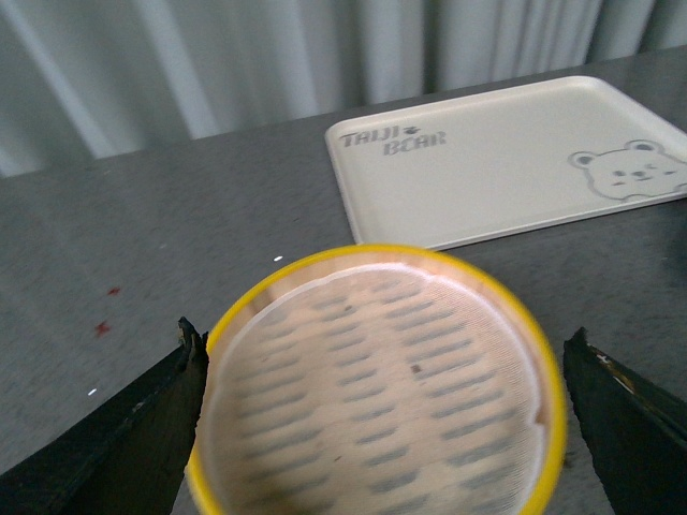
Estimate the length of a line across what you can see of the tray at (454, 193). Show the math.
Actual size ≈ 39.3 cm
Edges: (342, 194), (676, 128)
Size in pixels = √((676 - 342)² + (194 - 128)²) = 340 px
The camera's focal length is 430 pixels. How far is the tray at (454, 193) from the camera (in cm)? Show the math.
Depth = focal length × actual size / size in pixels = 430 × 39.3 / 340 = 49.7 cm
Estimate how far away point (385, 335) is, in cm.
31.5
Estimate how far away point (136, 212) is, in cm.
52.2
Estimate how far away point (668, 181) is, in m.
0.44
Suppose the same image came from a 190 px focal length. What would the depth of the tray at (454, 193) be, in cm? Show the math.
Depth = focal length × actual size / size in pixels = 190 × 39.3 / 340 = 22.0 cm
